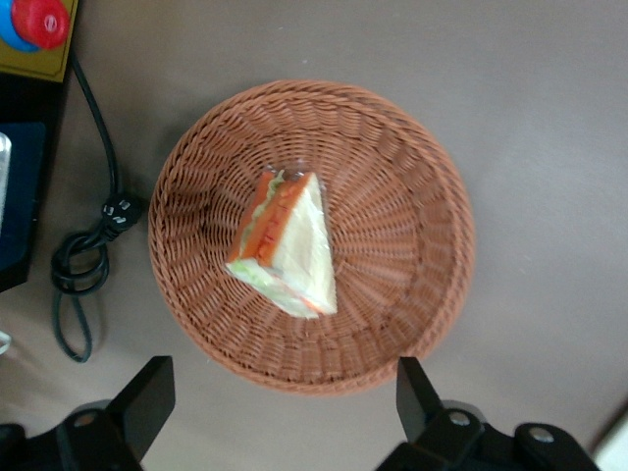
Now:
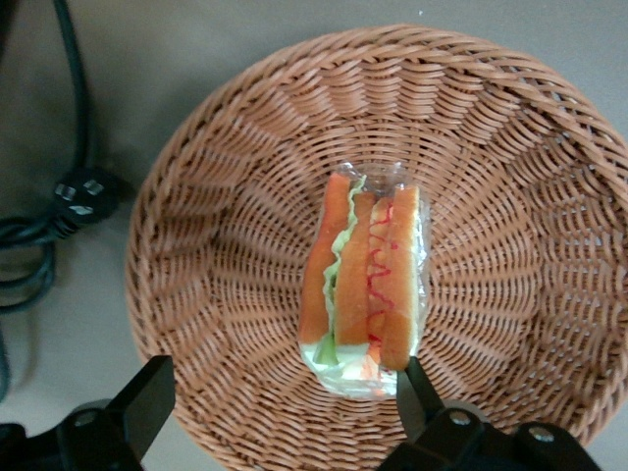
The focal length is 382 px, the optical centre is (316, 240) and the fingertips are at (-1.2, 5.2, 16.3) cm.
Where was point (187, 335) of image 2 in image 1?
[195, 290]
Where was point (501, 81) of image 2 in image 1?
[342, 103]
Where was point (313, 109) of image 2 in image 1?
[245, 134]
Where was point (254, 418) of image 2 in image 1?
[248, 341]
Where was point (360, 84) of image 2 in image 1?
[267, 116]
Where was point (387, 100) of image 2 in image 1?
[289, 121]
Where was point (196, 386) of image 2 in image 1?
[205, 321]
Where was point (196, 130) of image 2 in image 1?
[176, 159]
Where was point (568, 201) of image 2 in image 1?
[411, 166]
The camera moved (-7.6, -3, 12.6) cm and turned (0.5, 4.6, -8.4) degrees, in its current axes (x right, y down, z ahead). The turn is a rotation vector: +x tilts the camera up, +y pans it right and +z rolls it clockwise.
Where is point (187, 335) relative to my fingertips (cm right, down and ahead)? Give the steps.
Same point in image 1: (195, 290)
Lens distortion: small
With the camera's turn undone = (195, 290) rotated by (-0.5, -4.6, 8.4) degrees = (154, 274)
Shift in y = 274 - 335 = -61 px
Pixels from centre = 274 - 240 = 34 px
Depth = (focal length * move down - pixels from centre * move ahead) / shift = (382 * (-3) - 34 * 12.6) / (-61) = (-1146 - 428.4) / (-61) = -1574.4 / (-61) = 25.8 cm
Right of the camera = (x - centre x) * depth / focal length = (187 - 316) * 25.8 / 382 = -8.7 cm
Down from the camera = (y - centre y) * depth / focal length = (335 - 240) * 25.8 / 382 = 6.4 cm
From the fingertips = (right, down, depth) - fingertips = (-8.7, 6.4, 25.8) - (-1.2, 5.2, 16.3) = (-7.5, 1.2, 9.5) cm
Would closing now pinch that exact spot? no
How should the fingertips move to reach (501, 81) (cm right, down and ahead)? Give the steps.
Same point in image 1: (342, 103)
Lens distortion: small
With the camera's turn undone = (342, 103) rotated by (-0.5, -4.6, 8.4) degrees = (331, 110)
Shift in x = 331 - 501 = -170 px
Pixels from centre = 331 - 316 = 15 px
Depth = (focal length * move right - pixels from centre * move ahead) / shift = (382 * (-7.6) - 15 * 12.6) / (-170) = (-2903.2 - 189) / (-170) = -3092.2 / (-170) = 18.2 cm
Right of the camera = (x - centre x) * depth / focal length = (501 - 316) * 18.2 / 382 = 8.8 cm
Down from the camera = (y - centre y) * depth / focal length = (81 - 240) * 18.2 / 382 = -7.6 cm
From the fingertips = (right, down, depth) - fingertips = (8.8, -7.6, 18.2) - (-1.2, 5.2, 16.3) = (10.0, -12.8, 1.9) cm
Would closing now pinch that exact spot? no
